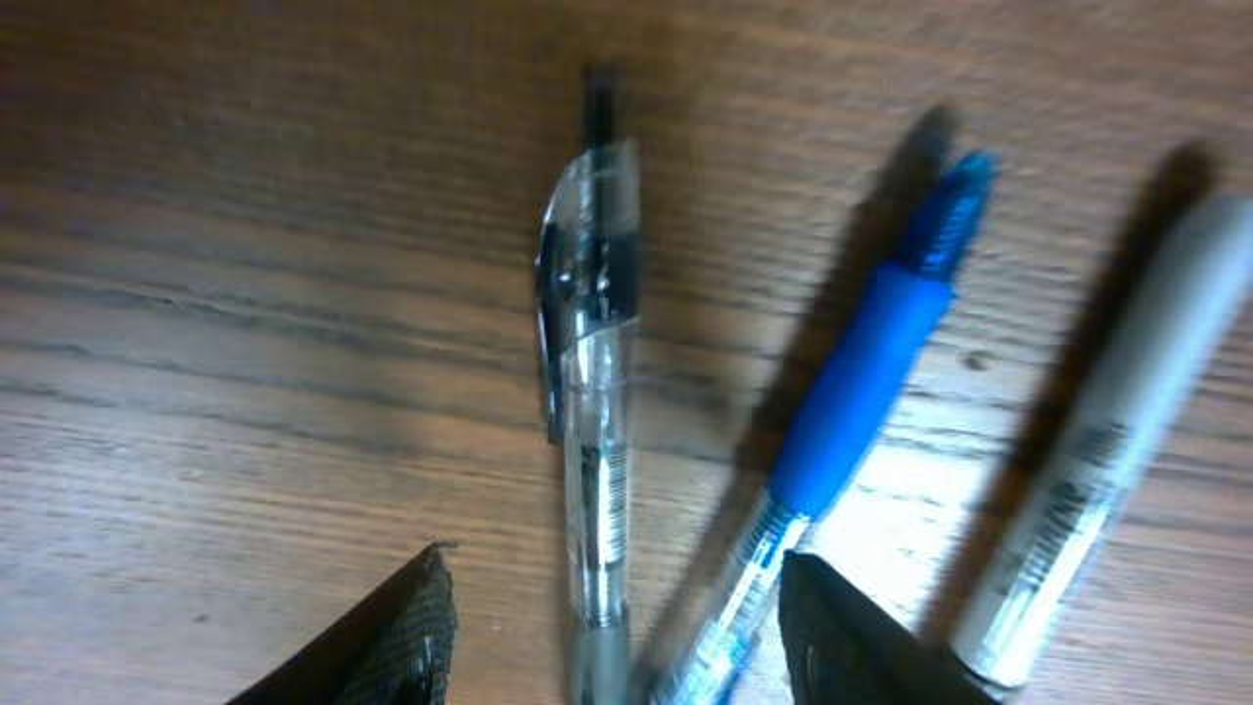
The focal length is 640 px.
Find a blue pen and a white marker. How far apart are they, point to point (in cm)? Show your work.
Blue pen: pixel (911, 292), depth ≈ 8.7 cm
White marker: pixel (1189, 292), depth ≈ 8.9 cm
Gap across the image ≈ 4.1 cm
Depth gap = 8.9 − 8.7 = 0.2 cm
Total distance = √(gap across the image² + depth gap²) = √(4.1² + 0.2²) = 4.1 cm
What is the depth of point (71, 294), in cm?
10.0
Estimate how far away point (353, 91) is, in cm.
8.7
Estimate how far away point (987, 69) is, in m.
0.085
